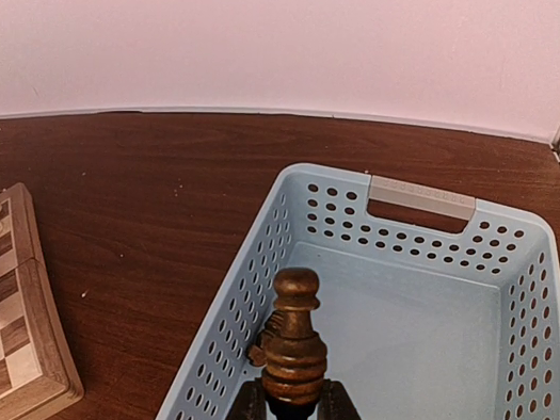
lens-to-pixel [239, 32] distance (inches): 16
the knob-topped brown chessman located at [291, 340] to the blue basket located at [211, 370] dist (inches): 5
pixel [546, 270] distance from viewpoint (inches): 8
camera range to pixel [420, 144] (inches): 16
Euclidean distance pixel [239, 32] to pixel [273, 20] (inches): 2
measured depth of the knob-topped brown chessman located at [291, 340] (inches): 3
which farther pixel [63, 408] vs pixel [342, 91]: pixel [342, 91]
distance from camera to the blue basket located at [211, 370] (inches): 8
